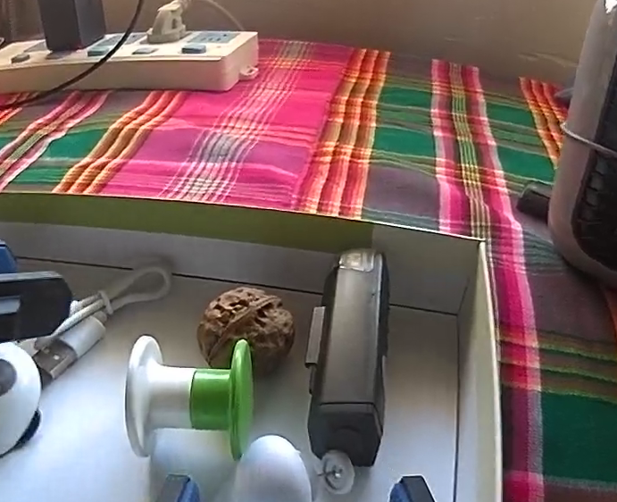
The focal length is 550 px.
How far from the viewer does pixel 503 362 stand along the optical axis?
0.183 meters

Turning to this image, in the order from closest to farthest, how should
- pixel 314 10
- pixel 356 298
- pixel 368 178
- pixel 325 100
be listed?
pixel 356 298
pixel 368 178
pixel 325 100
pixel 314 10

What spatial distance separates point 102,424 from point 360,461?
0.080 metres

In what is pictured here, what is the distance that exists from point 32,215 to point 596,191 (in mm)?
225

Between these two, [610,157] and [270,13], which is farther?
[270,13]

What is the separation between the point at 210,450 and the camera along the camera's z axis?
0.492ft

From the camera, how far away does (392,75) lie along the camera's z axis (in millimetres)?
417

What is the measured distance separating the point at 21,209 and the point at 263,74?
0.248 metres

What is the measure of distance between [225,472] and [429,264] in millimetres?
96

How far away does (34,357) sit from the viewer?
16.8cm

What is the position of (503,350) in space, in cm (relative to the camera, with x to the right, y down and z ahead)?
(7.1, 3.4, 18.8)

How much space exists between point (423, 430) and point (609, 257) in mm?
114

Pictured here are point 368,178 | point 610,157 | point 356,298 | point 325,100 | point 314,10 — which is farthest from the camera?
point 314,10

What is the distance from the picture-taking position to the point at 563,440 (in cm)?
15.7

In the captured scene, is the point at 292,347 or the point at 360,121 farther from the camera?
the point at 360,121

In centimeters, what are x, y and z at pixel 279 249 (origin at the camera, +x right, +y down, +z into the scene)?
(-1.0, -0.1, 19.5)

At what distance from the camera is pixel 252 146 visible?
0.989ft

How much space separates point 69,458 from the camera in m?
0.145

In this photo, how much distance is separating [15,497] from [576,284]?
22.8 centimetres

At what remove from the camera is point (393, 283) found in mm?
194

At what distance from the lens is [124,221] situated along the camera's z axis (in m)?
0.201

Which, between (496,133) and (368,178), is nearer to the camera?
(368,178)

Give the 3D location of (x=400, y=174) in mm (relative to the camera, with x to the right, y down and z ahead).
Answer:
(47, -40, 280)
